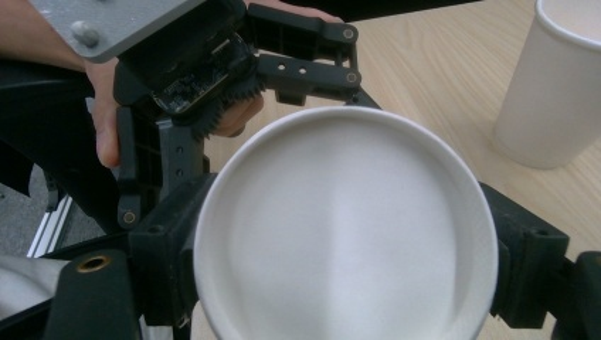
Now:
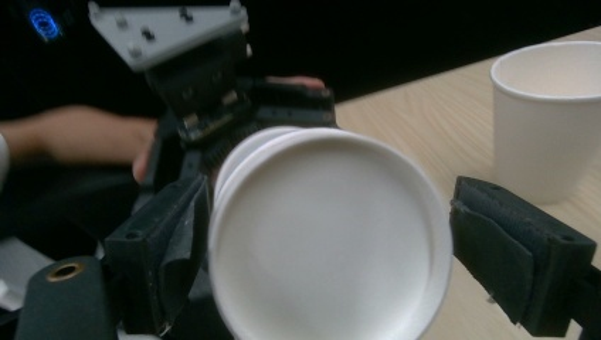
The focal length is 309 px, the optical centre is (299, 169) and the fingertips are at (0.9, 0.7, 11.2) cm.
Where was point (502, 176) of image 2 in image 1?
[504, 133]
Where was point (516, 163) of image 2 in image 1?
[527, 121]
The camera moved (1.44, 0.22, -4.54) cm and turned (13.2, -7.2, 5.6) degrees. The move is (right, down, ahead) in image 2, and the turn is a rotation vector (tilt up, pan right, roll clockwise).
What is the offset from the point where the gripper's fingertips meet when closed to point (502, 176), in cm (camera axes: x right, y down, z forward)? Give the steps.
In image 1: (504, 133)
Lens distortion: small
Without the rotation = (504, 133) rotated by (-13.2, 7.2, -5.6) degrees = (562, 181)
Parallax in x = 562 - 502 = 60 px
Pixels from centre = 562 - 299 = 263 px
Depth = (focal length * move right - pixels from centre * move ahead) / parallax = (309 * 1.44 - 263 * (-4.54)) / 60 = (444.96 - (-1194.02)) / 60 = 1638.98 / 60 = 27.3 cm
Right of the camera ~ 18.1 cm
Down from the camera ~ 0.6 cm
From the fingertips = (right, down, depth) - fingertips = (18.1, 0.6, 27.3) - (0.9, 0.7, 11.2) = (17.2, -0.1, 16.1) cm
Between the fingers? no
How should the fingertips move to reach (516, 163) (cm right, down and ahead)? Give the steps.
In image 1: (527, 121)
Lens distortion: small
Without the rotation = (527, 121) rotated by (-13.2, 7.2, -5.6) degrees = (585, 165)
Parallax in x = 585 - 516 = 69 px
Pixels from centre = 585 - 299 = 286 px
Depth = (focal length * move right - pixels from centre * move ahead) / parallax = (309 * 1.44 - 286 * (-4.54)) / 69 = (444.96 - (-1298.44)) / 69 = 1743.4 / 69 = 25.3 cm
Right of the camera ~ 18.0 cm
Down from the camera ~ -0.5 cm
From the fingertips = (right, down, depth) - fingertips = (18.0, -0.5, 25.3) - (0.9, 0.7, 11.2) = (17.1, -1.2, 14.1) cm
Between the fingers? no
